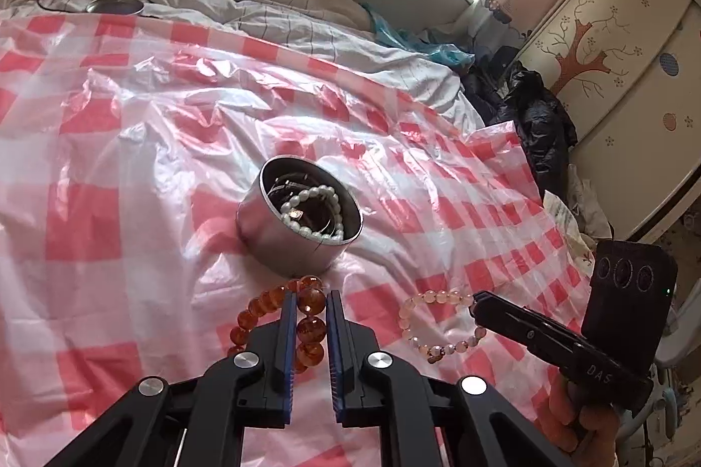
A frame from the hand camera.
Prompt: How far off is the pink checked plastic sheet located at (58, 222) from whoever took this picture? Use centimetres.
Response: The pink checked plastic sheet located at (58, 222) sits about 15.2 centimetres away.

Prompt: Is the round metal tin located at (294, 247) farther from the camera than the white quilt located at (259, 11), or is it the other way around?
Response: The white quilt is the farther one.

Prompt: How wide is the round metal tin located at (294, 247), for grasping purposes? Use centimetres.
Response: Best guess: 8.6 centimetres.

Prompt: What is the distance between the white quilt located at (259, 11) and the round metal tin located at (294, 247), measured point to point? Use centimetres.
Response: ~57.5 centimetres

